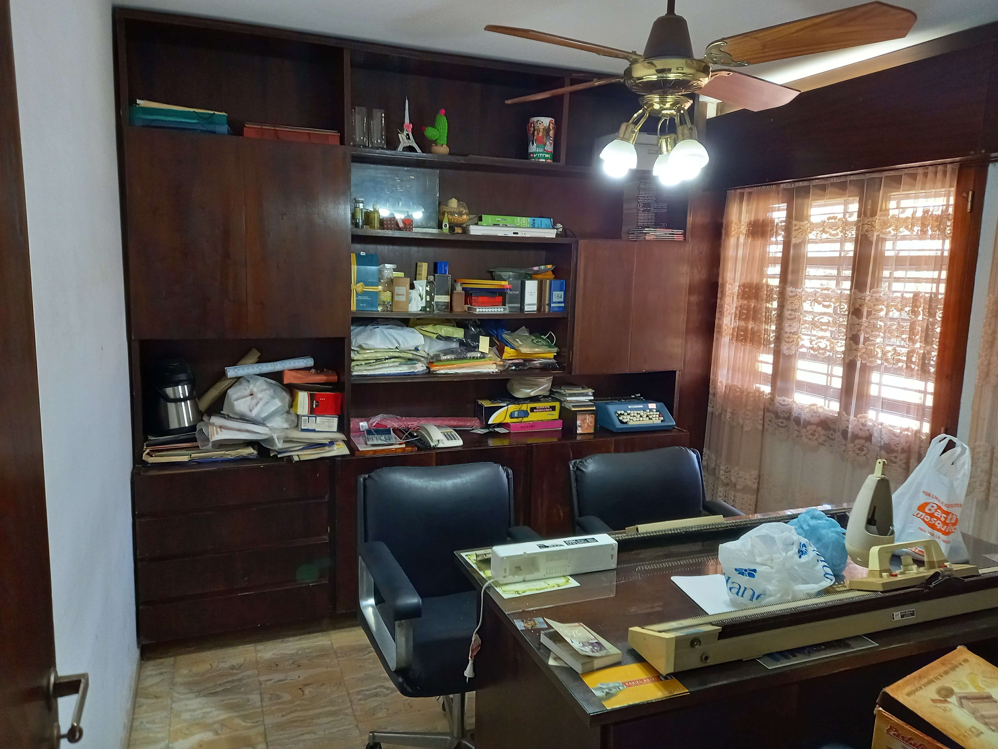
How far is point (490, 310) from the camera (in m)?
3.143
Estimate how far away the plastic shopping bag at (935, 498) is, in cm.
210.6
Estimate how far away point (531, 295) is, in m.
3.281
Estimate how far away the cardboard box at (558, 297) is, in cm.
335.6
